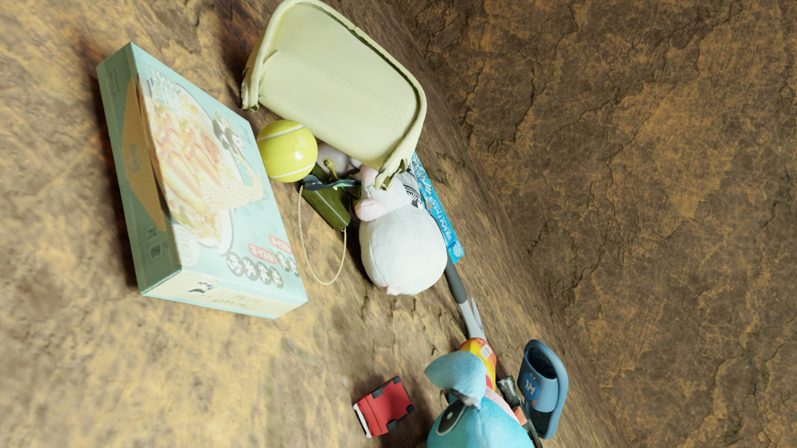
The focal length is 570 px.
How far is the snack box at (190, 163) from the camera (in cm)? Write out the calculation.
Edges: (137, 45), (228, 311)
Actual size parallel to the image plane: about 21.9 cm
Size in the image = sqrt((228 - 137)^2 + (311 - 45)^2) = 281 px
Depth = focal length * actual size / size in the image = 570 * 21.9 / 281 = 44.4 cm
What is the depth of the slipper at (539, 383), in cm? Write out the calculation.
Edges: (532, 339), (549, 438)
Actual size parallel to the image plane: about 17.5 cm
Size in the image = sqrt((549 - 532)^2 + (438 - 339)^2) = 100 px
Depth = focal length * actual size / size in the image = 570 * 17.5 / 100 = 99.8 cm
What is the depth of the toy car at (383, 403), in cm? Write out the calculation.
Edges: (359, 420), (408, 396)
Actual size parallel to the image plane: about 5.4 cm
Size in the image = sqrt((408 - 359)^2 + (420 - 396)^2) = 55 px
Depth = focal length * actual size / size in the image = 570 * 5.4 / 55 = 56.0 cm
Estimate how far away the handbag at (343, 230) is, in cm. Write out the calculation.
Edges: (304, 184), (314, 280)
Actual size parallel to the image plane: about 10.9 cm
Size in the image = sqrt((314 - 304)^2 + (280 - 184)^2) = 97 px
Depth = focal length * actual size / size in the image = 570 * 10.9 / 97 = 64.1 cm
